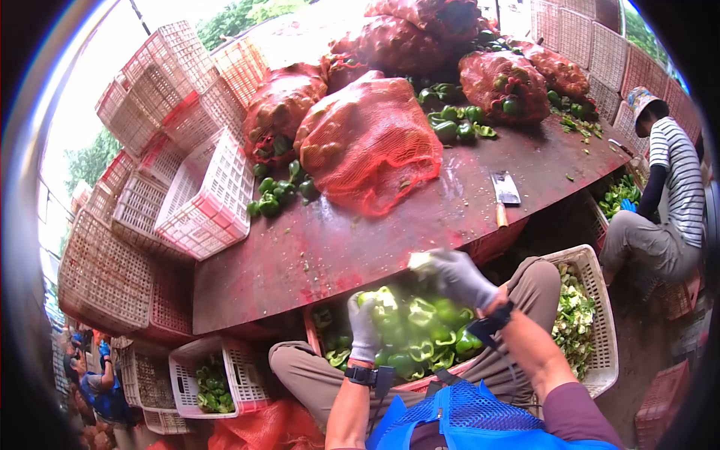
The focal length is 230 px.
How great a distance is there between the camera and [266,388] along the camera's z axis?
792 millimetres

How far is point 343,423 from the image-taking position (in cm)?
32.0

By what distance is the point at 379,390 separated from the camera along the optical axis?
0.38m

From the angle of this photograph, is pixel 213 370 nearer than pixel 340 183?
No

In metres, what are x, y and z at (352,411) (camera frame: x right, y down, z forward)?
(-0.028, 0.314, 0.339)

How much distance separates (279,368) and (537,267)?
2.121ft

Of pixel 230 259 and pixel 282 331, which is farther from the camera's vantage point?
pixel 282 331

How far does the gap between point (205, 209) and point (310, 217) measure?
0.39 metres

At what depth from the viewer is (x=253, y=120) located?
0.89m

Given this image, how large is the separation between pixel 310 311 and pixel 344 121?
64.1 cm

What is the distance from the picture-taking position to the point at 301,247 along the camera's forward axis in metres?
0.74

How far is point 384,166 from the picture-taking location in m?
0.79

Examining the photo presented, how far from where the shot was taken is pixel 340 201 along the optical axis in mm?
749

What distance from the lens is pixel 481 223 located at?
2.023ft

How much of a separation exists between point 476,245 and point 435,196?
0.20 meters

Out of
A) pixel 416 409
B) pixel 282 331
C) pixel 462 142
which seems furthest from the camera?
pixel 282 331

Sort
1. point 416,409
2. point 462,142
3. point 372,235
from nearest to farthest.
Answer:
point 416,409 < point 372,235 < point 462,142

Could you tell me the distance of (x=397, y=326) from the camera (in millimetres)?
601

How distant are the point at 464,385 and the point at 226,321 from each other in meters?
0.76

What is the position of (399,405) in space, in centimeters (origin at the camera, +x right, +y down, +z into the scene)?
(5.8, 30.2, 34.3)

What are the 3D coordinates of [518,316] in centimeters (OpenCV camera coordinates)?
(25.9, 13.1, 31.9)

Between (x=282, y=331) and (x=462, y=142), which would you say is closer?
(x=462, y=142)

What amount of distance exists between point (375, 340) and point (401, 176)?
21.52 inches
